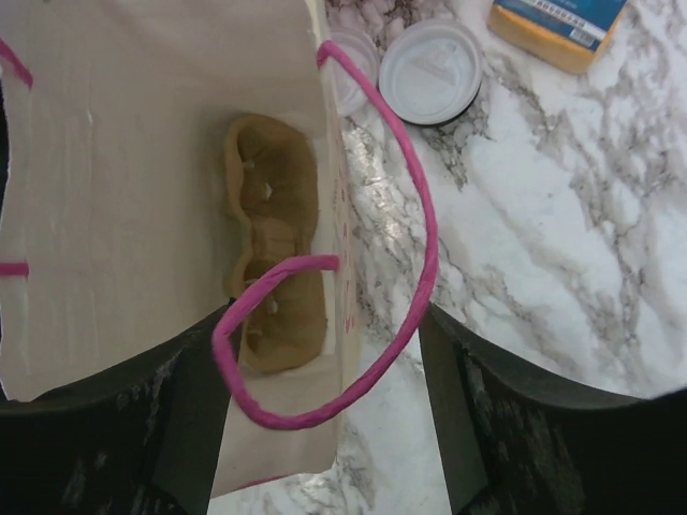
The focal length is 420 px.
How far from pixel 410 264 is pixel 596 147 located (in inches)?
8.07

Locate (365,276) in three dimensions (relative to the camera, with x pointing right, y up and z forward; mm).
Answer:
(18, -16, 402)

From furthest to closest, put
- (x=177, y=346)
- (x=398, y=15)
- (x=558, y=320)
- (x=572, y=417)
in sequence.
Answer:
(x=398, y=15) → (x=558, y=320) → (x=177, y=346) → (x=572, y=417)

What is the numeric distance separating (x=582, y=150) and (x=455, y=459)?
0.378m

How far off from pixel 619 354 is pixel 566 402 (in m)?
0.382

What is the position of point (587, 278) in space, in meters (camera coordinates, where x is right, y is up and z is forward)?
(0.221, -0.017, 0.383)

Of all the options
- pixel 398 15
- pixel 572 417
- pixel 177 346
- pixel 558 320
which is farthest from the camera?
pixel 398 15

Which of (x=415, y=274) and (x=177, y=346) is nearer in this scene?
(x=177, y=346)

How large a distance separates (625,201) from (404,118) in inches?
8.57

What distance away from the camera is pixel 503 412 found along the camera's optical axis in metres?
0.071

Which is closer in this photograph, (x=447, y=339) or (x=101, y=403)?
(x=101, y=403)

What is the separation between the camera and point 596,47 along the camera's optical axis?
1.191 ft

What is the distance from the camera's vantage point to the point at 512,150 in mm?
397

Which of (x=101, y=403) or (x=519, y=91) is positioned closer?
(x=101, y=403)

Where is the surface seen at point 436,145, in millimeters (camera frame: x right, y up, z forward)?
(86, 110, 404)

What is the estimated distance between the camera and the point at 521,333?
0.385 m

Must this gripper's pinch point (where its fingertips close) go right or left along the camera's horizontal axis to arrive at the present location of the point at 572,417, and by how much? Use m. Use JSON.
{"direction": "right", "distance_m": 0.033}

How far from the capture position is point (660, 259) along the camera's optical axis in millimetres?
378

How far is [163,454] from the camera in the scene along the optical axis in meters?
0.087

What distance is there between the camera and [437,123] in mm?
385

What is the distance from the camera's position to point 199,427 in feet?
0.351

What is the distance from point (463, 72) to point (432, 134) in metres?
0.060

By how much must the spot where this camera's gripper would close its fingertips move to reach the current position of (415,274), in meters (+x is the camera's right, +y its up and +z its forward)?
(0.072, 0.006, 0.249)

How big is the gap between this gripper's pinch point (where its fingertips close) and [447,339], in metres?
0.051

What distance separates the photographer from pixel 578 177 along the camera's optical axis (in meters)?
0.390

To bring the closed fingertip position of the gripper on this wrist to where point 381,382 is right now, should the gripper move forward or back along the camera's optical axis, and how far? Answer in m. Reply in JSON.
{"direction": "forward", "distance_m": 0.245}
